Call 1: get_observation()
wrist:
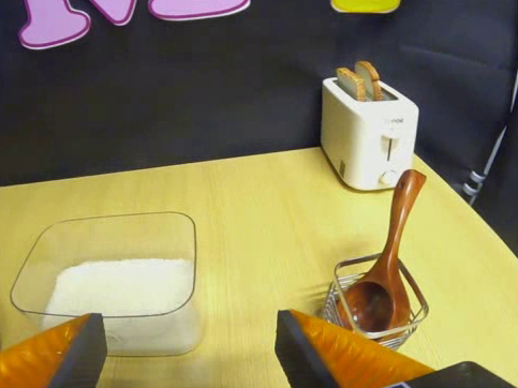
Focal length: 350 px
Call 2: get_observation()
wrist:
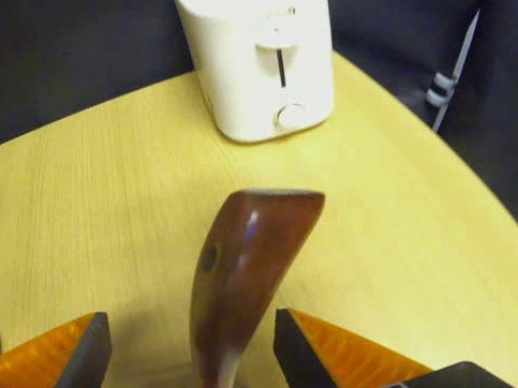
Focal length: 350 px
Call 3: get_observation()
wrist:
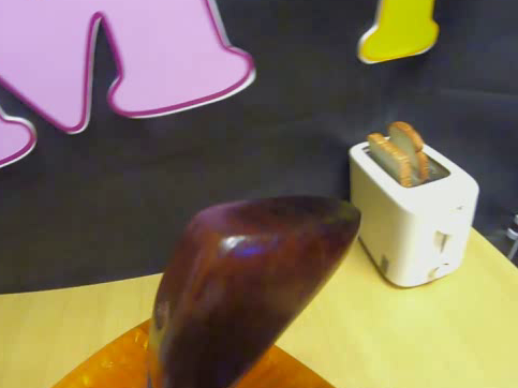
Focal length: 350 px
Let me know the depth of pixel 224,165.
Roughly 445 millimetres

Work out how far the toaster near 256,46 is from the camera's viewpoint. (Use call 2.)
Roughly 248 millimetres

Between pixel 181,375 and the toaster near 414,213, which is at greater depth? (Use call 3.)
The toaster near 414,213

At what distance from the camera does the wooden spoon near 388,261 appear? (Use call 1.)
Roughly 319 millimetres

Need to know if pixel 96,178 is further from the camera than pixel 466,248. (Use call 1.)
Yes

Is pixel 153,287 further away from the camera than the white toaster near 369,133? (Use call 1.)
No

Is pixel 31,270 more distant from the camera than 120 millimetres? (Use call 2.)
Yes

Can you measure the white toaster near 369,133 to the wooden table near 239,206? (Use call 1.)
Roughly 254 millimetres

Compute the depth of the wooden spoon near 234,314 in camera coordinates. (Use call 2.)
Roughly 88 millimetres

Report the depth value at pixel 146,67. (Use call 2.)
Roughly 416 millimetres

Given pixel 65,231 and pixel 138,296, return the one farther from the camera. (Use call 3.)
Pixel 138,296

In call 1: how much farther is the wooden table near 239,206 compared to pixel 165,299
Roughly 192 millimetres

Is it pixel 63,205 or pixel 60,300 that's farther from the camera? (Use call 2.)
Pixel 63,205

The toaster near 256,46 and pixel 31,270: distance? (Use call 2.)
Roughly 309 millimetres

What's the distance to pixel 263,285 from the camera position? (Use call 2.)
Roughly 89 millimetres

